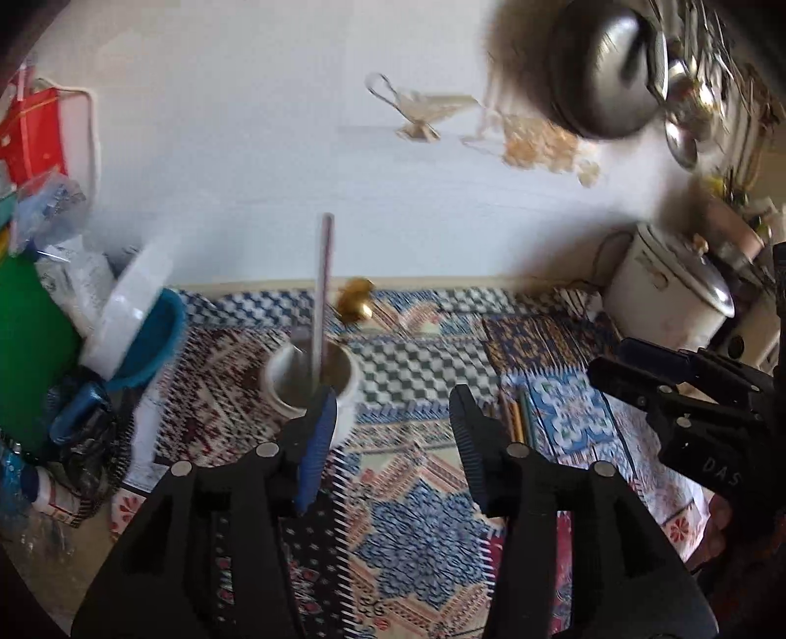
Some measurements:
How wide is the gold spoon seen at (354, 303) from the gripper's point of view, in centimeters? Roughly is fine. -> 3
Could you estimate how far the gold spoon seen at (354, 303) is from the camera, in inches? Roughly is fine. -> 11
